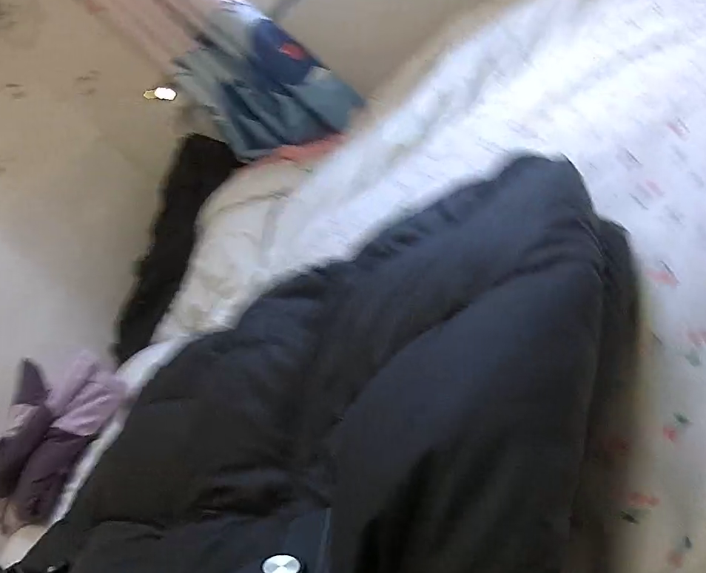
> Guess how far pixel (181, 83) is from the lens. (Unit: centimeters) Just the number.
112.5
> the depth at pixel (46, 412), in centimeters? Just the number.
61.9
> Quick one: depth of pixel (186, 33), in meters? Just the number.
1.046
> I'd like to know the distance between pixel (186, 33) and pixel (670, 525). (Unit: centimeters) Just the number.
134.0
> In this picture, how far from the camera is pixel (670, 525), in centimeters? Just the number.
10.9
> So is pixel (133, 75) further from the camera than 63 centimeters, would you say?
yes
